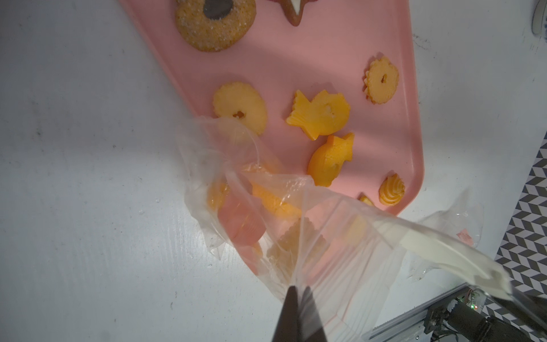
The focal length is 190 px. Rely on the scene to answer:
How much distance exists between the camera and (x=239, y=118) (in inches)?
5.86

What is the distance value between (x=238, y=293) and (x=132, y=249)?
107 millimetres

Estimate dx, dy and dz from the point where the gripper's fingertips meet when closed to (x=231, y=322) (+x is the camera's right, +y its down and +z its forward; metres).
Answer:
(-0.058, 0.094, 0.111)

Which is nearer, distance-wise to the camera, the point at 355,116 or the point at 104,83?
the point at 104,83

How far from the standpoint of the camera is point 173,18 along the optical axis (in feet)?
0.405

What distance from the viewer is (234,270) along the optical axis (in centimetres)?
19.2

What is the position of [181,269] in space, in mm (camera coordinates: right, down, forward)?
(-91, 74, 167)

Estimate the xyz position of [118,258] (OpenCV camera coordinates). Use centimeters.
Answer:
(-12.6, 5.6, 14.4)

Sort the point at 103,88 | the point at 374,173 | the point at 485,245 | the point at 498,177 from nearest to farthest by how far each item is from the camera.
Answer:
the point at 103,88 < the point at 374,173 < the point at 498,177 < the point at 485,245

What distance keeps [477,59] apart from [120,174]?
46.2 centimetres

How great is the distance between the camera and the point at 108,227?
136mm

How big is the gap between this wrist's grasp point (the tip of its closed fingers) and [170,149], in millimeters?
120

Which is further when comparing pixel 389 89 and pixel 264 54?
pixel 389 89

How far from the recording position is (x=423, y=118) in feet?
0.868

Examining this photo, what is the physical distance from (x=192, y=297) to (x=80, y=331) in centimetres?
7.7

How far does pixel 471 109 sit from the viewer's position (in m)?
0.314

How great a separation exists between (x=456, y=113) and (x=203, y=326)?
0.432m

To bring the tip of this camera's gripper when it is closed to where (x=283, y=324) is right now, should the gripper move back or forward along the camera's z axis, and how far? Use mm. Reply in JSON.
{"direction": "back", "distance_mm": 27}

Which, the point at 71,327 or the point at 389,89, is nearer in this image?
the point at 71,327

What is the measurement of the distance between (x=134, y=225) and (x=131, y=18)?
0.418 feet

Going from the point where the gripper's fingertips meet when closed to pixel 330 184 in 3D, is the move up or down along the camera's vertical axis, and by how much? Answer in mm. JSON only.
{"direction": "up", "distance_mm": 46}

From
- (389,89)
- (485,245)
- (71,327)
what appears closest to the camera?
(71,327)

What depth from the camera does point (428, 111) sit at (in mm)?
266

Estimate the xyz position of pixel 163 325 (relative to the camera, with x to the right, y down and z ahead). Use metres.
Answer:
(-0.111, 0.123, 0.172)

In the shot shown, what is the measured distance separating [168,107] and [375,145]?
21.5cm

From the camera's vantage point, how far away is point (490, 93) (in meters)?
0.328

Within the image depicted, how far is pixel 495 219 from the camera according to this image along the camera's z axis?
1.643 ft
